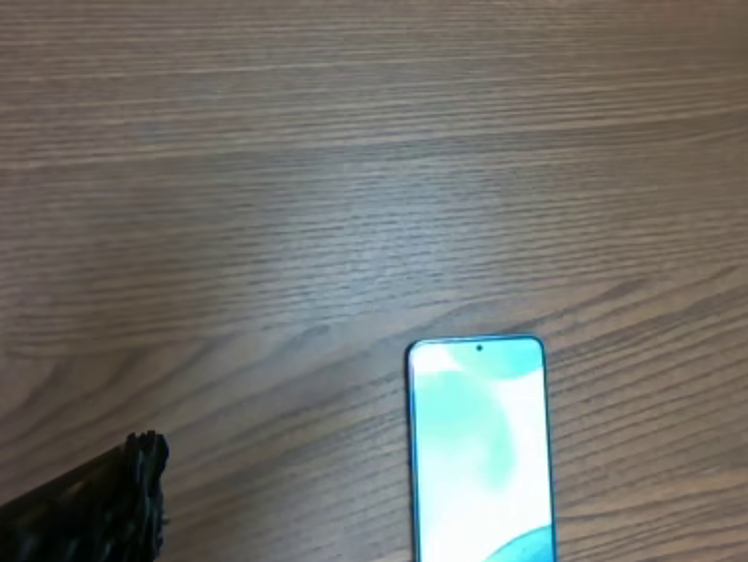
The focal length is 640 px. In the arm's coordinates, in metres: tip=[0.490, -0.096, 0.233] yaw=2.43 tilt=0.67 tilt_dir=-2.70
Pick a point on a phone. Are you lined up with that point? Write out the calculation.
Phone: at (483, 529)
Going straight down, the gripper lands at: (320, 386)
Offset right in the picture ~ 0.085 m
Offset up in the picture ~ -0.073 m
Picture right, in the arm's axes = (cos(yaw), sin(yaw)) = (cos(2.43), sin(2.43)) = (-0.757, 0.653)
Picture up, in the arm's axes = (-sin(yaw), cos(yaw)) = (-0.653, -0.757)
Move = offset right * picture right + offset up * picture up = 0.085 * (-0.757, 0.653) + (-0.073) * (-0.653, -0.757) = (-0.017, 0.111) m
Target = tip + move = (0.490, -0.096) + (-0.017, 0.111) = (0.473, 0.015) m
Distance to move = sqrt((-0.017)**2 + 0.111**2) = 0.112 m
Lined up (within 0.02 m)? 0.112 >= 0.02, so no
